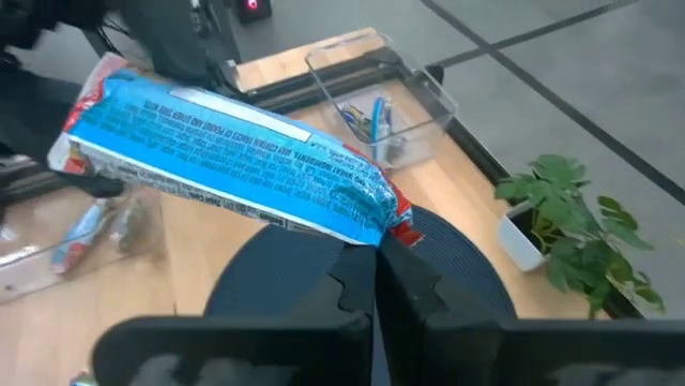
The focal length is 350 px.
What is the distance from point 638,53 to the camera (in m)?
2.001

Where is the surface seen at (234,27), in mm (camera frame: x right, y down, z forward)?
(-762, -1166, 2424)

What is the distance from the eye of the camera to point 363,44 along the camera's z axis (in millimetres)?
729

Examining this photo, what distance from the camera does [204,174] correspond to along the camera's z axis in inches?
4.00

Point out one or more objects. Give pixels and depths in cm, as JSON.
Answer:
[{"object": "bar", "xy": [224, 150], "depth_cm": 10.3}]

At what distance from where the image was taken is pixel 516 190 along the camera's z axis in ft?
1.274

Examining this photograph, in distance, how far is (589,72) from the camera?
192.4 cm

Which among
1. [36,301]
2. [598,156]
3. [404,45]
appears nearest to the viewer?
[36,301]

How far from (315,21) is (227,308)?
2384 millimetres

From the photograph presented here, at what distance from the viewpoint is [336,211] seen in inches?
3.82

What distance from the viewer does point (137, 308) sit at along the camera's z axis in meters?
0.443

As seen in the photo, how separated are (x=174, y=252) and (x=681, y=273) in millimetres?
1692

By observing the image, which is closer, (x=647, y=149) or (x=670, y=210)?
(x=670, y=210)

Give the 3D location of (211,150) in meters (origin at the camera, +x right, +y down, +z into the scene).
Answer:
(-0.039, -0.012, 0.103)

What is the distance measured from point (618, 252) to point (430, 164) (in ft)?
0.869

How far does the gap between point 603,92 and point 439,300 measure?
2.304 meters

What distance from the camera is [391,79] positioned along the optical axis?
0.677 m

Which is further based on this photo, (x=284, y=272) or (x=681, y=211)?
(x=681, y=211)
